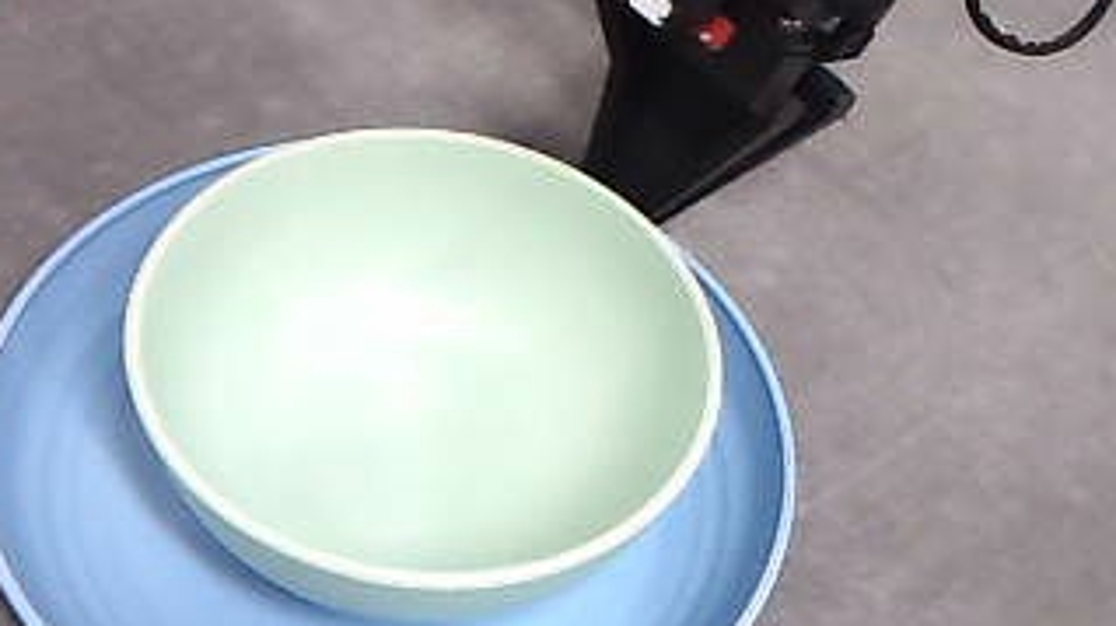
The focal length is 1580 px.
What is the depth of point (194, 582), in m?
0.38
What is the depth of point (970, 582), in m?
0.44
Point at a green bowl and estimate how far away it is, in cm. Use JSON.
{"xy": [425, 372], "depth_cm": 43.2}
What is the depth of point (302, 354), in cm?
43.2
